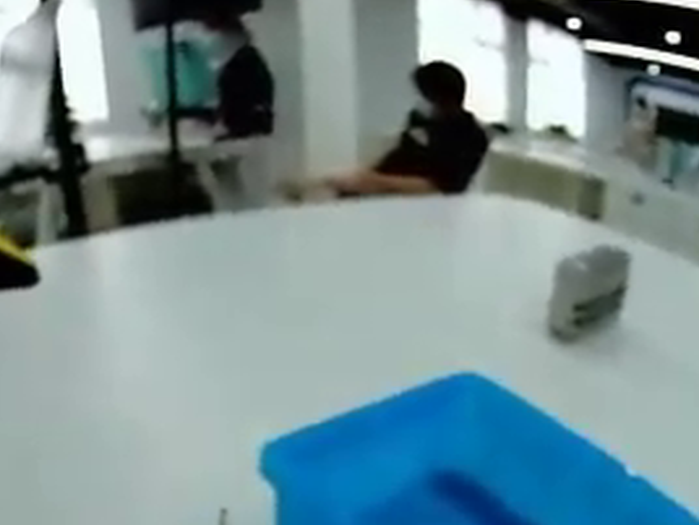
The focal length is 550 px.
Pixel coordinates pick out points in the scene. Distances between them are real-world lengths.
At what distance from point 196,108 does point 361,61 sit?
222.2 centimetres

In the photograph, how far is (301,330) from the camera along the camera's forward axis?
418 mm

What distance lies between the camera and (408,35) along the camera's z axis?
3.954 metres

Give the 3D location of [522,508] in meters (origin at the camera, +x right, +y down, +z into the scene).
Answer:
(0.084, 0.103, 0.226)

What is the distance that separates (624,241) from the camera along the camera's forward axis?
36.92 inches

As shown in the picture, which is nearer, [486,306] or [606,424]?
[606,424]

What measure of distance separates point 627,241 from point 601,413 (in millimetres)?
704

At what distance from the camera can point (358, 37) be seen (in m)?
3.690

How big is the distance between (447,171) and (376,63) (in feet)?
6.607

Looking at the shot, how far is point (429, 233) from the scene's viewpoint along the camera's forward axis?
2.531 feet

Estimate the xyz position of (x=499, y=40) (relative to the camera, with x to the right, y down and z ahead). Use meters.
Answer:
(1.723, -2.468, 5.573)

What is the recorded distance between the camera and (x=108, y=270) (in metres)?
0.555

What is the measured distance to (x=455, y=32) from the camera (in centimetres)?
518.5

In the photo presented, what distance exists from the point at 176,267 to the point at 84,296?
10.9 centimetres

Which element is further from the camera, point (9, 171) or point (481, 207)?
point (481, 207)

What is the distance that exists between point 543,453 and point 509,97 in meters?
6.175

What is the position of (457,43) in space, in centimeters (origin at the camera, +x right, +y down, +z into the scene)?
(117.7, -223.4, 522.4)

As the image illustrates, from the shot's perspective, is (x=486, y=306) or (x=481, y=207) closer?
(x=486, y=306)

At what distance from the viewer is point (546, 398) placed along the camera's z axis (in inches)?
13.91

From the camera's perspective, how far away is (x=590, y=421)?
1.080 feet

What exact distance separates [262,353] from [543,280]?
14.73 inches

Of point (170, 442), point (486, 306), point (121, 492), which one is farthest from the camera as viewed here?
point (486, 306)

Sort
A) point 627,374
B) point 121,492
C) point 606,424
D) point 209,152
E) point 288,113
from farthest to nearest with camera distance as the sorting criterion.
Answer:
1. point 288,113
2. point 209,152
3. point 627,374
4. point 606,424
5. point 121,492
